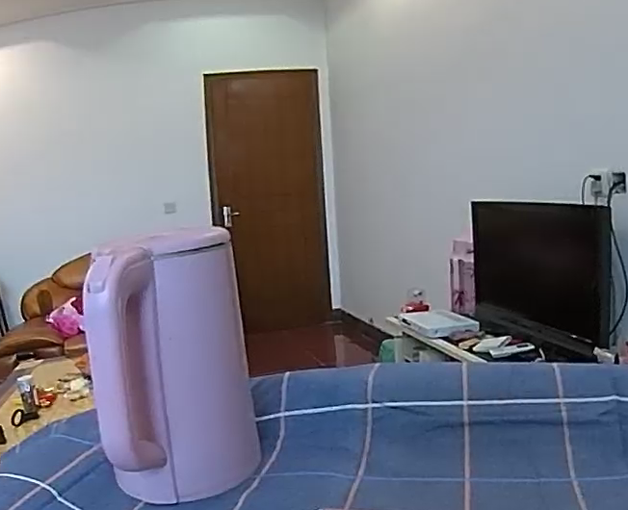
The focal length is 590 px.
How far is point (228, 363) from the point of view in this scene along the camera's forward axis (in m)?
0.475

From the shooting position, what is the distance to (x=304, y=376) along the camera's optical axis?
1.899 ft

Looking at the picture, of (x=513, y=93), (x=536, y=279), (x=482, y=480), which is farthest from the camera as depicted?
(x=513, y=93)

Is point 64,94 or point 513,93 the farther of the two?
point 64,94

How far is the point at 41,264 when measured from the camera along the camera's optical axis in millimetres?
4015

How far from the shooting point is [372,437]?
50.9cm

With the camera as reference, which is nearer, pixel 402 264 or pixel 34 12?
pixel 402 264

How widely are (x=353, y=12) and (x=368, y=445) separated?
12.814 ft

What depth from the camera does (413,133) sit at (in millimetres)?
3142

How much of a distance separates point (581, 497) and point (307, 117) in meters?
4.385

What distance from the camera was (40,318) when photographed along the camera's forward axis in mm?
3541

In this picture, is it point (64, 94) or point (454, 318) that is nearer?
point (454, 318)

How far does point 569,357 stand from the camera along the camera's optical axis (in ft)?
5.566

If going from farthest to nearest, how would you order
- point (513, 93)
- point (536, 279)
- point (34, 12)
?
point (34, 12)
point (513, 93)
point (536, 279)

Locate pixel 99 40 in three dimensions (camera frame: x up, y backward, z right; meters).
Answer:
(1.713, -4.109, -1.623)

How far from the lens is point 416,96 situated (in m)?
3.083

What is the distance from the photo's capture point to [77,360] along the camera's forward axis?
252.9 cm

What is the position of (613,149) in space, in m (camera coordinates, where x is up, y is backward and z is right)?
(0.387, -1.705, 0.926)

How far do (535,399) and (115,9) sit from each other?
179.26 inches

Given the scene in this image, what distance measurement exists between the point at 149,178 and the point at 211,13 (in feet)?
4.533

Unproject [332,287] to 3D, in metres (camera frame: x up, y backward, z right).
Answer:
(-0.256, -4.682, 0.148)

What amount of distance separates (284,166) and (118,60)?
155.0 centimetres

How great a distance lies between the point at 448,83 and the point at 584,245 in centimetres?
133.8
